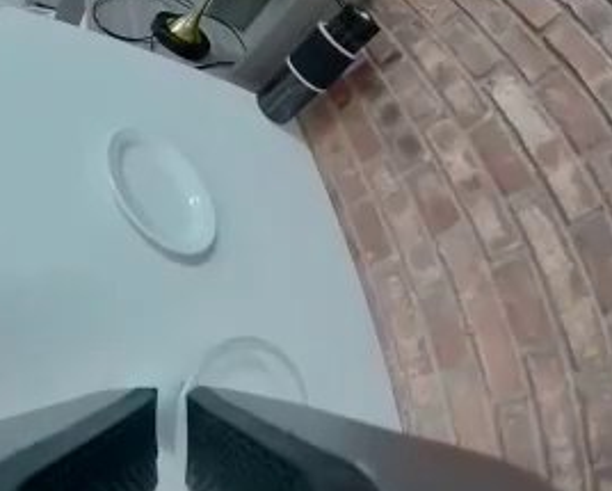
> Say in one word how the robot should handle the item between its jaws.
Gently
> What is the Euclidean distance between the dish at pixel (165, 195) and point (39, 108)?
17.6 cm.
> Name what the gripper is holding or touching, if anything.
A clear, round, rimmed object
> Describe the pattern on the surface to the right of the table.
It has a pattern of reddish-brown bricks separated by mortar lines.
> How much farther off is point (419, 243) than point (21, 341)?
36.7 cm.
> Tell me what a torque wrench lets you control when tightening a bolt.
How much torque is applied
